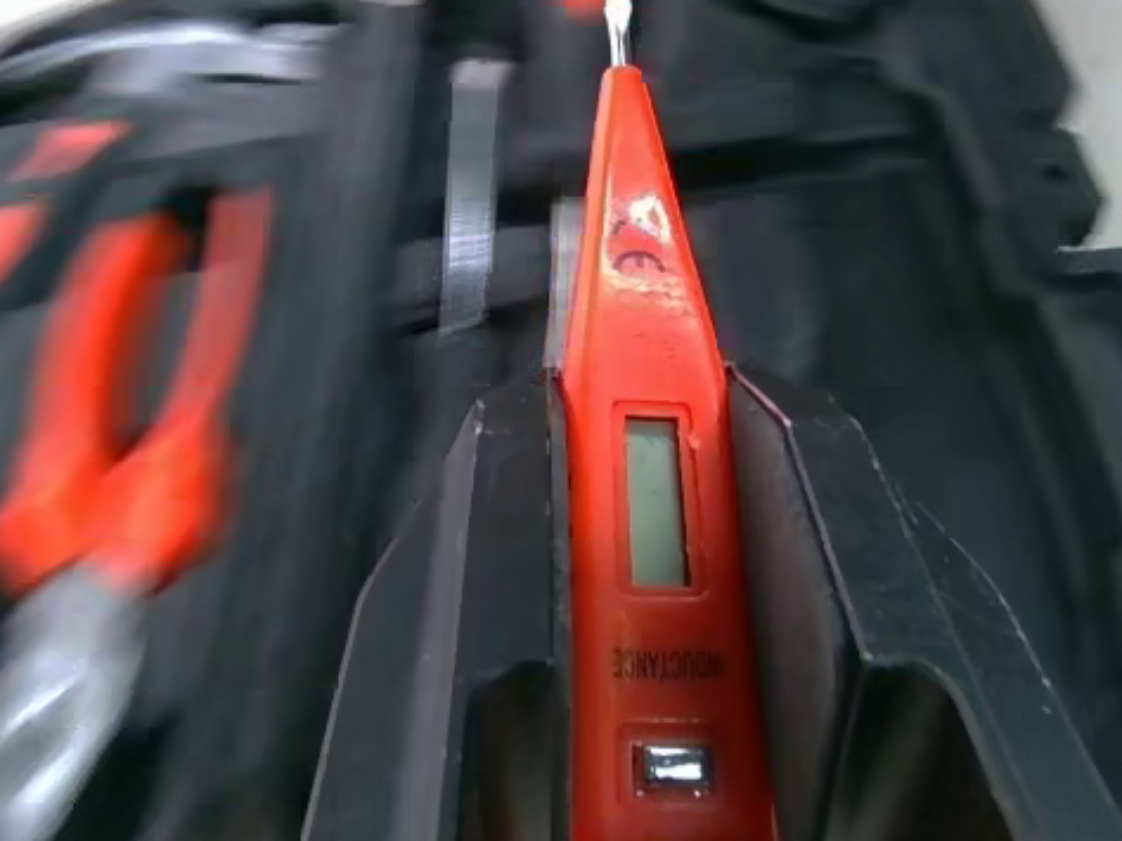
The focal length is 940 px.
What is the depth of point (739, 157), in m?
0.20
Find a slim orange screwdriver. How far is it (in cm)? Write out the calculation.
Pixel: (642, 491)
Endpoints: (565, 439), (729, 435)
Size in pixels = √((729 − 565)² + (439 − 435)²) = 164 px
True size ≈ 1.5 cm
Depth = focal length × true size / size in pixels = 940 × 1.5 / 164 = 8.6 cm
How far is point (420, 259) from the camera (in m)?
0.19
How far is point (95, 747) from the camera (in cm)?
15.0
